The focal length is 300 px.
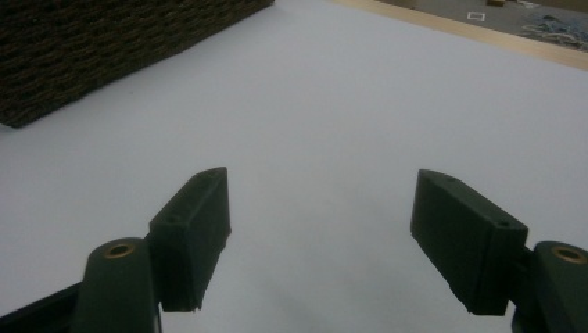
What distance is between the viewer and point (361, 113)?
281 millimetres

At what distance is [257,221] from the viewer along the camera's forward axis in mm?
209

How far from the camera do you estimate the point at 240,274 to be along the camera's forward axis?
184 mm

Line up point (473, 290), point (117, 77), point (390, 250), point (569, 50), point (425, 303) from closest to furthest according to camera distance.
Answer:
point (473, 290), point (425, 303), point (390, 250), point (117, 77), point (569, 50)

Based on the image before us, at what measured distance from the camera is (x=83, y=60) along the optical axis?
0.302m

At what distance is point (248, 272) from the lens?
7.27 inches

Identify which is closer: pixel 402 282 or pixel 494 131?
pixel 402 282

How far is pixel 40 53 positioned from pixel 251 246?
269 mm

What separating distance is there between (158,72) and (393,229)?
0.998ft

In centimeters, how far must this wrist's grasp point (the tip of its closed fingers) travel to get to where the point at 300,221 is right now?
10.0

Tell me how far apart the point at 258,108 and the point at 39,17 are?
207 mm

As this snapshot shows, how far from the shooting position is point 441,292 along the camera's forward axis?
17.2 centimetres

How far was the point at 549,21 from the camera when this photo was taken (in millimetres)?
1761

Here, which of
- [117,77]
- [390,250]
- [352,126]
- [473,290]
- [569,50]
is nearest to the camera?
[473,290]

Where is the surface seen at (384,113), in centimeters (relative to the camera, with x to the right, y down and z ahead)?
(8.5, -5.0, 28.0)

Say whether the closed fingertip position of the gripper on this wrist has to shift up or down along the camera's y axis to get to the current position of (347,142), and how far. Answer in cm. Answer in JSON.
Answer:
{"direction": "up", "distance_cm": 2.7}

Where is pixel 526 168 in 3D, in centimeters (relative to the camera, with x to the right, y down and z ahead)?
(17.9, 0.2, 23.0)

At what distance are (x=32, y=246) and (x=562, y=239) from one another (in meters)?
0.348

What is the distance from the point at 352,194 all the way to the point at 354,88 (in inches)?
5.34

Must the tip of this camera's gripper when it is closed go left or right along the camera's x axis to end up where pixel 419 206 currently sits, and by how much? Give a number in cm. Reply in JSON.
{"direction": "right", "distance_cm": 3.3}

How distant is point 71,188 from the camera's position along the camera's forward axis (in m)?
0.236

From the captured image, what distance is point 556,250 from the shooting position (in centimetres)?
6.5

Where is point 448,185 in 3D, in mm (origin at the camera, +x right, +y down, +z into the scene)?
(46, 5, 88)

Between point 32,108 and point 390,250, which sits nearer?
point 390,250

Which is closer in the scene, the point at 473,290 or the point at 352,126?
the point at 473,290

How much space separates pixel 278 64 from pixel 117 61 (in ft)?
0.575

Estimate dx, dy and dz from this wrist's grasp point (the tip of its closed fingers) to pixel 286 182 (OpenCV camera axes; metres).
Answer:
(-0.014, 0.006, 0.117)
